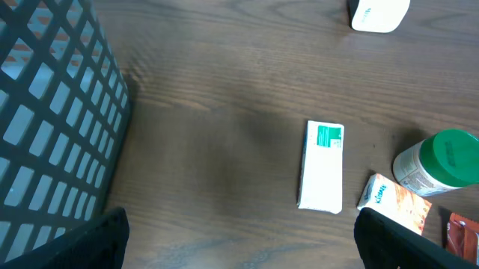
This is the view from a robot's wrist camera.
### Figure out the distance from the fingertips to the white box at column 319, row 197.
around 23.6 centimeters

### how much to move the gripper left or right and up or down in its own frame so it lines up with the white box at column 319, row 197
right 9.9 centimeters, down 13.2 centimeters

